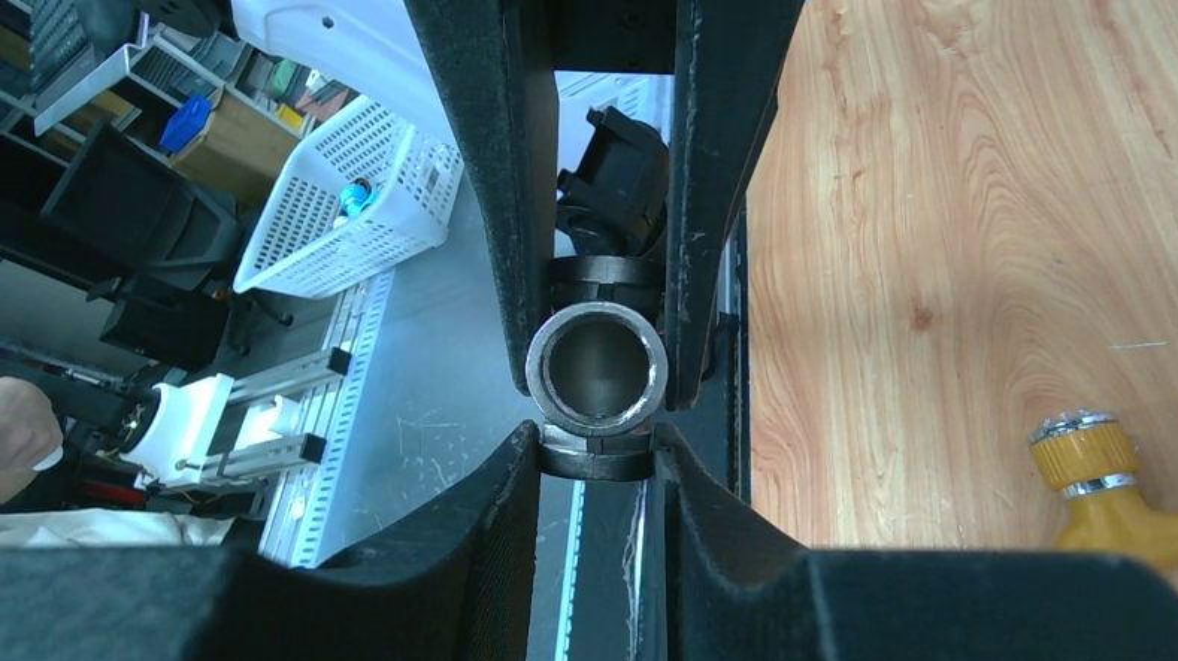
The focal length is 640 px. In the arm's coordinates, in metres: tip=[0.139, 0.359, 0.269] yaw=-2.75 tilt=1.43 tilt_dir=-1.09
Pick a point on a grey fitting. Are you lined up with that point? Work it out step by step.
Grey fitting: pixel (594, 351)
Going straight down, the gripper lands at: (886, 604)
Offset right in the image ≈ 0.017 m, after correcting for the viewing angle (in raw pixels, the point is left of the landing spot)
Offset up in the image ≈ 0.004 m
Image right, in the arm's axes = (cos(yaw), sin(yaw)) = (cos(-2.75), sin(-2.75)) = (-0.924, -0.382)
Image up, in the arm's axes = (-sin(yaw), cos(yaw)) = (0.382, -0.924)
Move = offset right * image right + offset up * image up = 0.017 * (-0.924, -0.382) + 0.004 * (0.382, -0.924) = (-0.014, -0.010) m
Target = tip + move = (0.139, 0.359) + (-0.014, -0.010) = (0.125, 0.349) m
Distance to move = sqrt((-0.014)^2 + (-0.010)^2) = 0.017 m
Lined up (within 0.02 m)? 0.017 < 0.02, so yes
